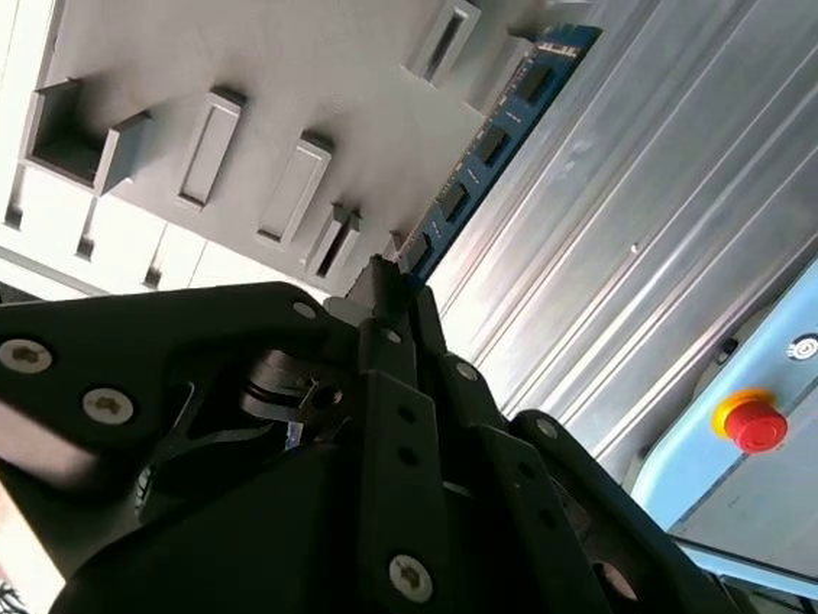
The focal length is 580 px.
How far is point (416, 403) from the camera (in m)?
0.10
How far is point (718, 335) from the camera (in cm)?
35.1
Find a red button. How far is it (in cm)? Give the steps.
Position in the image: (755, 425)
Opposite edges: (736, 406), (775, 445)
Apparent size = sqrt((775 - 736)^2 + (445 - 406)^2) = 55 px
Actual size: about 2.9 cm
Depth = focal length * actual size / apparent size = 580 * 2.9 / 55 = 30.6 cm
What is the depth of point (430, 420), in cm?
9.9
